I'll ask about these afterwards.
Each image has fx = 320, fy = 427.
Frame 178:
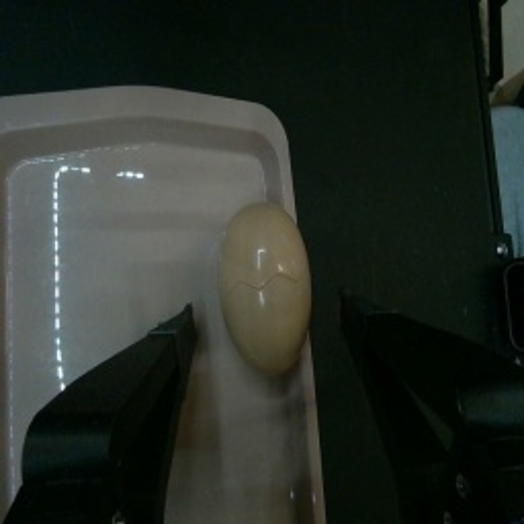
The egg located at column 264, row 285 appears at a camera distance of 15 cm.
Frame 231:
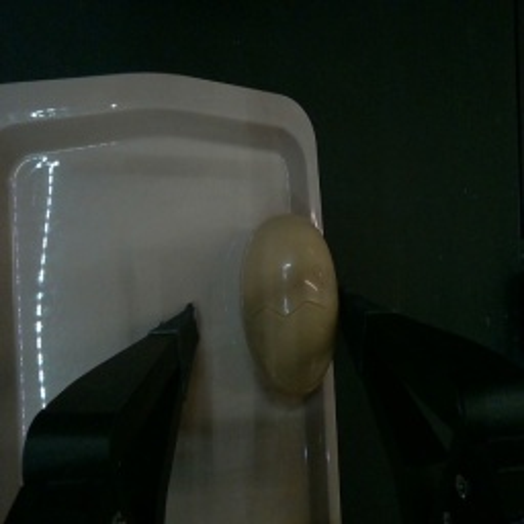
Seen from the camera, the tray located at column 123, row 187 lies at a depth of 15 cm.
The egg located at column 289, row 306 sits 14 cm from the camera.
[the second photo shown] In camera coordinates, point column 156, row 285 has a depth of 16 cm.
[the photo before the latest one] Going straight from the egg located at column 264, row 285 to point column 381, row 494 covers 13 cm.
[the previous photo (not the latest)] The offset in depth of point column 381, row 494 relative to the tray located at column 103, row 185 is 3 cm.
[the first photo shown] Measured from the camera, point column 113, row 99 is 17 cm away.
